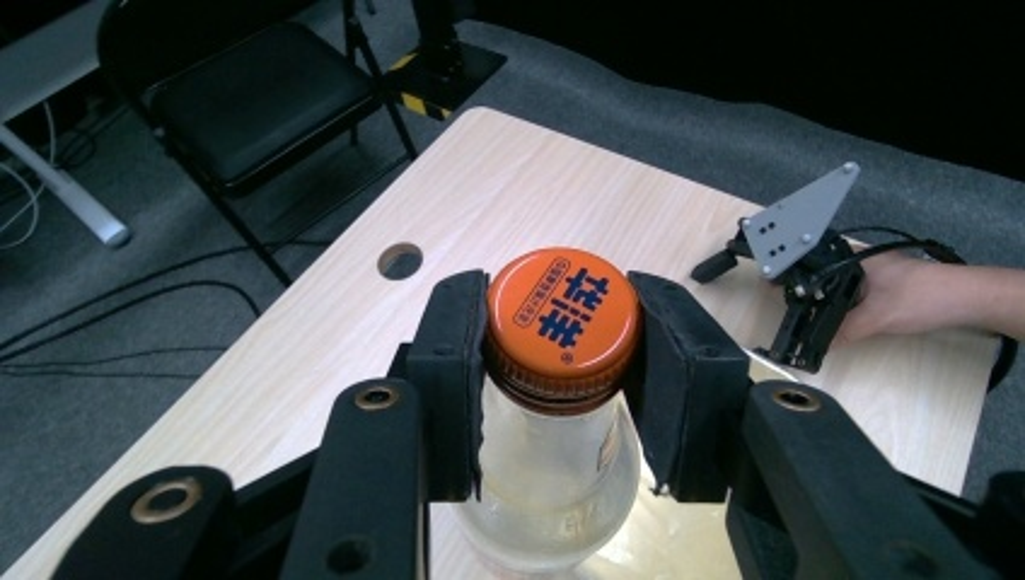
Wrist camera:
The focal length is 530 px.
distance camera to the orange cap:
9 cm
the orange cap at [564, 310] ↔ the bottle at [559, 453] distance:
4 cm
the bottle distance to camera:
11 cm
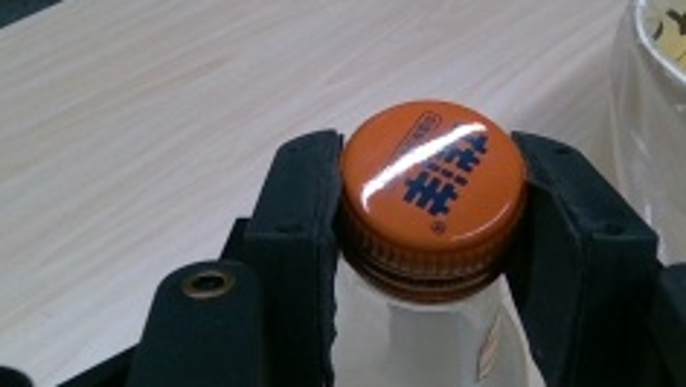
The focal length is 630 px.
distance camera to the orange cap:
9 cm
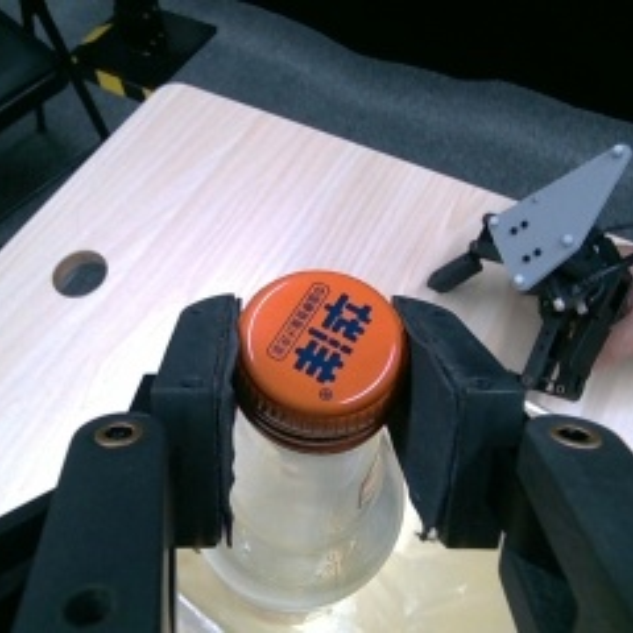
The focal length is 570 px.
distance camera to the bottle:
11 cm
